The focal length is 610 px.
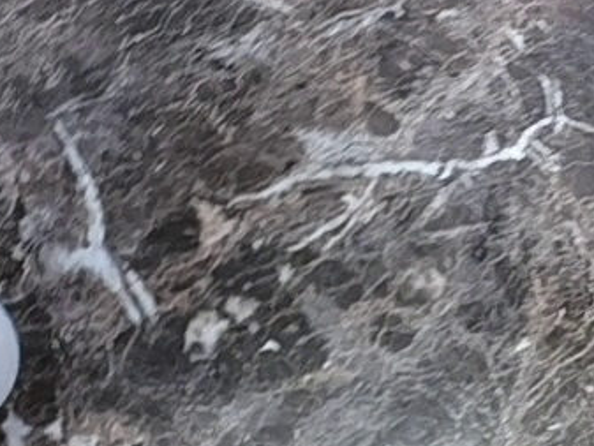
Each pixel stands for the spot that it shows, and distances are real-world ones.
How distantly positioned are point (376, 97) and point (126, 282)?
125 millimetres

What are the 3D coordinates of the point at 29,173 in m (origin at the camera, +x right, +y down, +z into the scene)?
(-0.084, -0.015, 0.176)

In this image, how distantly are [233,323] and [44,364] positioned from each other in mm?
61

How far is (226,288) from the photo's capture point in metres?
0.194

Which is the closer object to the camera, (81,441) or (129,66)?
(81,441)

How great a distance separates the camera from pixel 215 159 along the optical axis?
0.205 m

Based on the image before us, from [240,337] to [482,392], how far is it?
0.102 m

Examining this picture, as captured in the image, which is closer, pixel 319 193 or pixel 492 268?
pixel 319 193

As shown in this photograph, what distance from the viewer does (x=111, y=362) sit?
0.173 m

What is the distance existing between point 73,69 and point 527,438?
22.7 cm

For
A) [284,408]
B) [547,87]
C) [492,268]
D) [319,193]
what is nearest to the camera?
[284,408]

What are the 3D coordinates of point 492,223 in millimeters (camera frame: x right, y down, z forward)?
(84, 0, 251)

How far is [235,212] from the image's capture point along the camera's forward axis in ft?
0.666

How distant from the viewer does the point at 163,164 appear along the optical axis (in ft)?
0.644

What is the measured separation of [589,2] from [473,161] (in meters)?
0.184

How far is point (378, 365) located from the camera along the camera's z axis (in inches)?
8.26

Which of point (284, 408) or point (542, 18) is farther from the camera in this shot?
point (542, 18)

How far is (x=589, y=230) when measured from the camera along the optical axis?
28.0cm

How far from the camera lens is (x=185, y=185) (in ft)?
0.648

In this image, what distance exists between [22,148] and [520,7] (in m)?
0.265

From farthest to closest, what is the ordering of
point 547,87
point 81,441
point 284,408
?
point 547,87 > point 284,408 > point 81,441

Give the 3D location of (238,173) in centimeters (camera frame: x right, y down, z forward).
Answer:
(-2.0, -1.7, 20.7)

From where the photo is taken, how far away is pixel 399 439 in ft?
0.675
